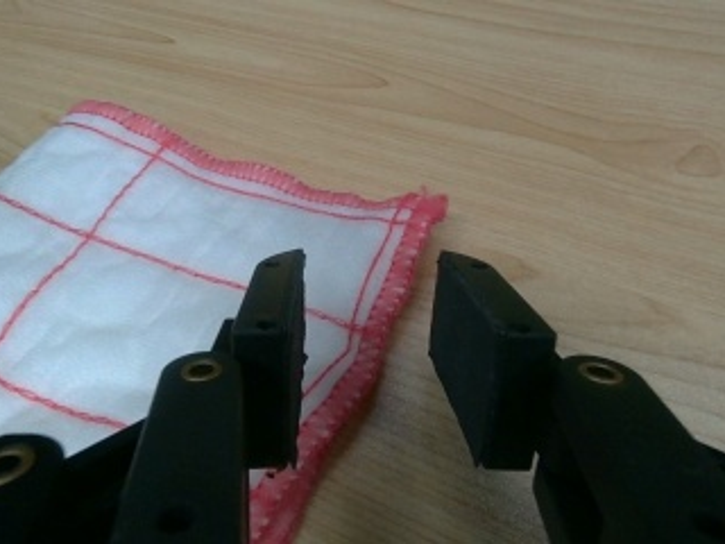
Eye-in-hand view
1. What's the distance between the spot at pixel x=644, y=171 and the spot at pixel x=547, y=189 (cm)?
3.1 cm
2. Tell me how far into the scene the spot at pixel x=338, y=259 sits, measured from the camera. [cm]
13.8 cm
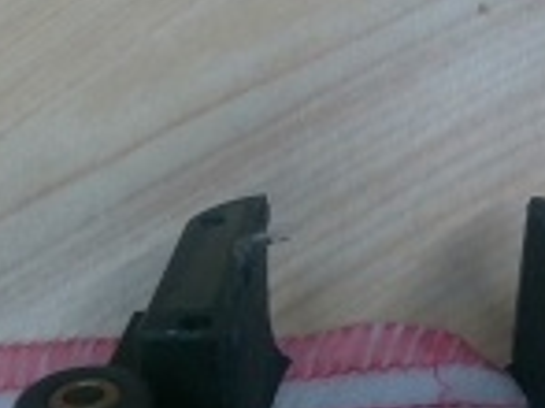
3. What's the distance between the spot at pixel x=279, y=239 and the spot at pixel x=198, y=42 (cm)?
3.6 cm
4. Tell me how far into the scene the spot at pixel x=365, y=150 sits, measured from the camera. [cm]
12.0 cm
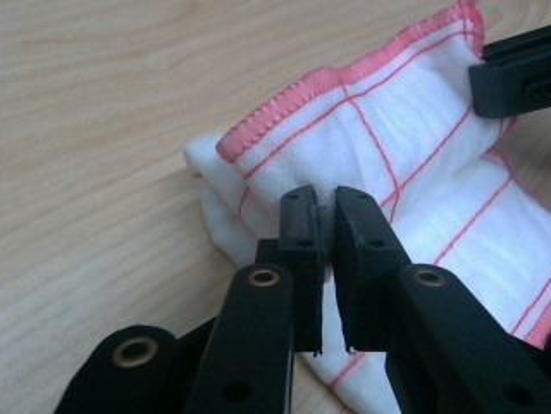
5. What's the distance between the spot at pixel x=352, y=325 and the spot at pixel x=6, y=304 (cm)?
11.0 cm
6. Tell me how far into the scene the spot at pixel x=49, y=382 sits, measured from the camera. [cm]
11.1 cm
